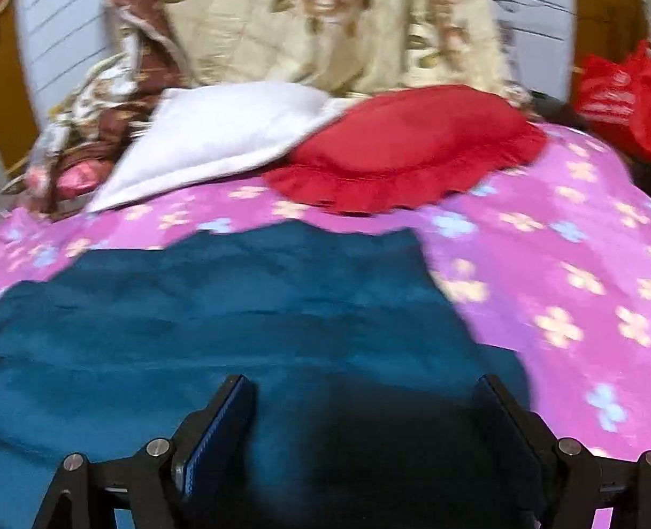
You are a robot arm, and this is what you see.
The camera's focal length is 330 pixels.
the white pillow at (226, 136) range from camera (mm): 441
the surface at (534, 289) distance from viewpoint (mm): 232
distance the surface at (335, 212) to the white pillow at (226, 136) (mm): 227
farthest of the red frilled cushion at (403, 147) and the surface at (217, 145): surface at (217, 145)
